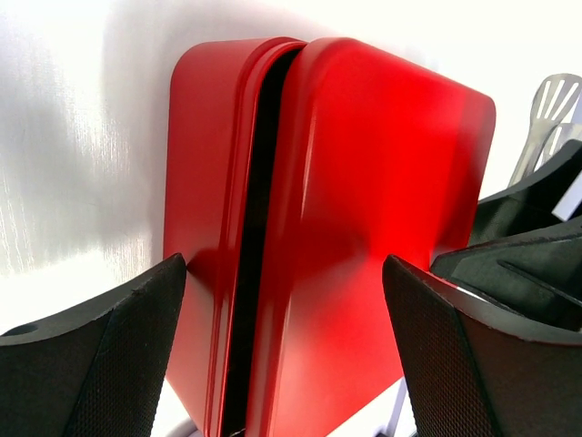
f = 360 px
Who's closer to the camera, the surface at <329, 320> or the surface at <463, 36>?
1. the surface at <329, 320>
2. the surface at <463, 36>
1
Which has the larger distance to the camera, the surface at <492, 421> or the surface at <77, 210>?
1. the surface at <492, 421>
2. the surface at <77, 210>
2
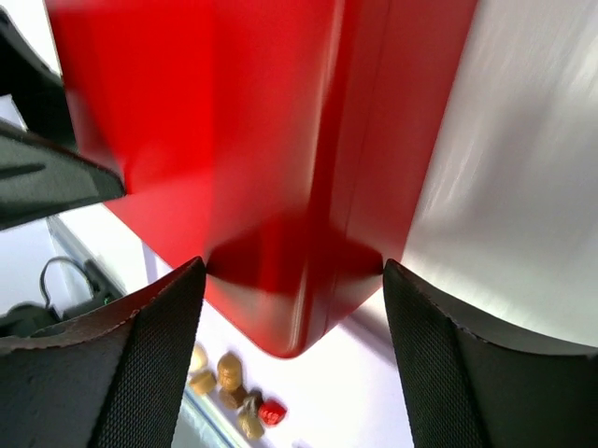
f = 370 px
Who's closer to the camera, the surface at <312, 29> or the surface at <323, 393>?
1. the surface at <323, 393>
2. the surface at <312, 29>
2
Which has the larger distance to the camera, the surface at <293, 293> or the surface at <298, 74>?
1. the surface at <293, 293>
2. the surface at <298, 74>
1
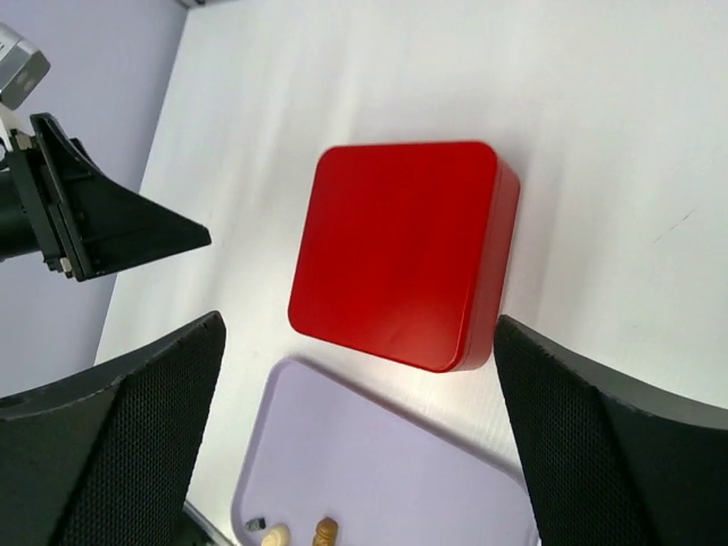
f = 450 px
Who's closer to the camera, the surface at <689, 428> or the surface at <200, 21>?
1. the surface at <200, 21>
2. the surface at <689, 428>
2
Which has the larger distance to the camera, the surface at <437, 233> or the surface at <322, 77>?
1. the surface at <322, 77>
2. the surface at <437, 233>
1
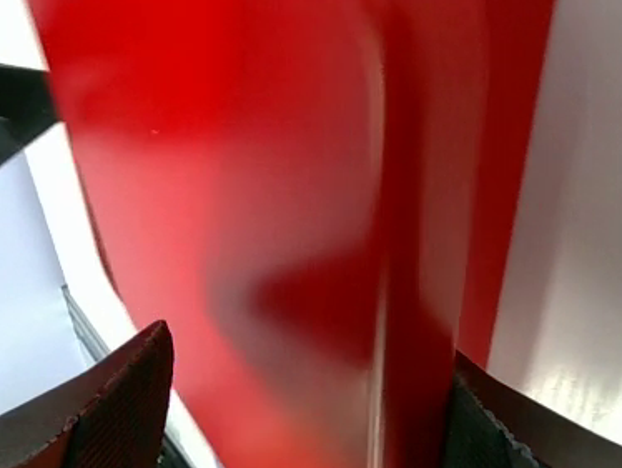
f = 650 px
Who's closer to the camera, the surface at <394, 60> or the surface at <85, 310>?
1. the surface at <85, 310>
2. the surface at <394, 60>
2
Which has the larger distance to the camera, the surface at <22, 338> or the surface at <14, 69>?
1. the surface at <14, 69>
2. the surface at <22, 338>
2
